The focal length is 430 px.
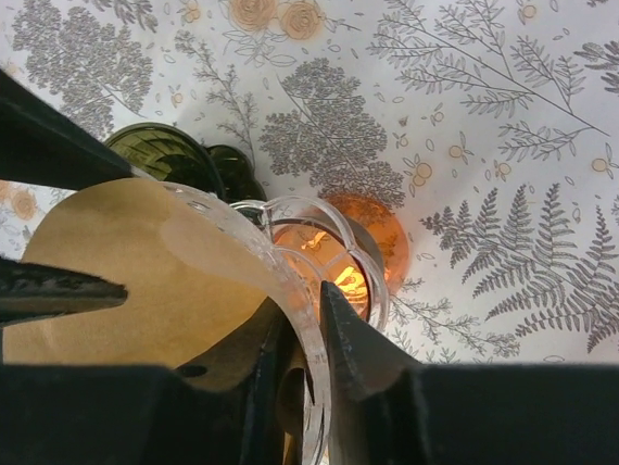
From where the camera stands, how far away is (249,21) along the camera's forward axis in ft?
1.058

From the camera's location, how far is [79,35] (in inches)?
14.38

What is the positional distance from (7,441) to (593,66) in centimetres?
32.9

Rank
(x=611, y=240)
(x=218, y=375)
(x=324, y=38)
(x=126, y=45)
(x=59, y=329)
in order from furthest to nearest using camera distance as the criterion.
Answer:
(x=126, y=45) → (x=324, y=38) → (x=611, y=240) → (x=59, y=329) → (x=218, y=375)

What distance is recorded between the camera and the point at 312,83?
31.4 centimetres

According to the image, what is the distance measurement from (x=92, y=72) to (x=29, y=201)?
0.138m

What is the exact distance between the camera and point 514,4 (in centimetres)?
27.3

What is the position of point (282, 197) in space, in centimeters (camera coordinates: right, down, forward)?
(-2.0, -2.7, 32.7)

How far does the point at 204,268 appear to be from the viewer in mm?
117

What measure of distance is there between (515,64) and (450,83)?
41 millimetres

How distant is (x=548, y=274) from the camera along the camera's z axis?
0.283 metres

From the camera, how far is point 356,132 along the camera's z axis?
1.013 ft

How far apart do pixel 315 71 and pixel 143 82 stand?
148mm

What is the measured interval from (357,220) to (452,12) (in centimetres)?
15.3

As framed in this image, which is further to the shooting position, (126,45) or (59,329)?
(126,45)

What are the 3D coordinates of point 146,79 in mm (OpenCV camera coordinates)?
(-135, -126, 352)

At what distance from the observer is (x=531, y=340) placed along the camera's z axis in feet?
0.952

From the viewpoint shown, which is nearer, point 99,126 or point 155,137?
point 155,137

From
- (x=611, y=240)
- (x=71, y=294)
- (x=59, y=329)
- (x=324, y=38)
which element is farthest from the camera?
(x=324, y=38)

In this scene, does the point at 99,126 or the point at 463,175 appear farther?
the point at 99,126

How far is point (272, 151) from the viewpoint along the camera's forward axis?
328 millimetres

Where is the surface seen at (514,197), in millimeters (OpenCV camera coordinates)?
(137, -24, 284)

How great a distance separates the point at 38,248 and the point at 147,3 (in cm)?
30.2
